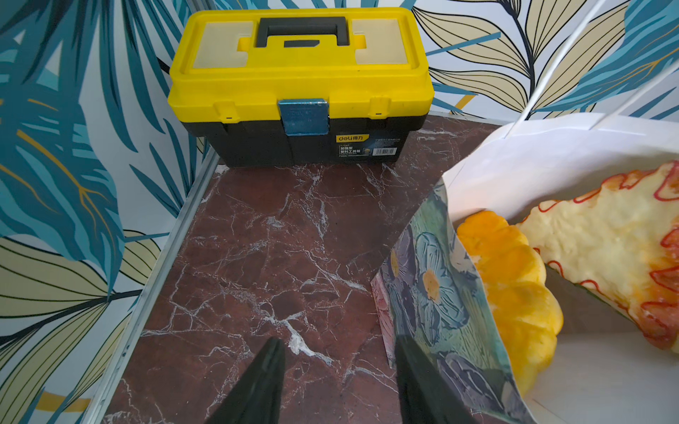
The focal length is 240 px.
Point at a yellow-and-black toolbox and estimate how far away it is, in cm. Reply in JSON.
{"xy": [298, 86], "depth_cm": 30.4}
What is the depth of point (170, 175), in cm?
43.7
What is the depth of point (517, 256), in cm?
18.1
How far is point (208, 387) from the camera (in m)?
0.317
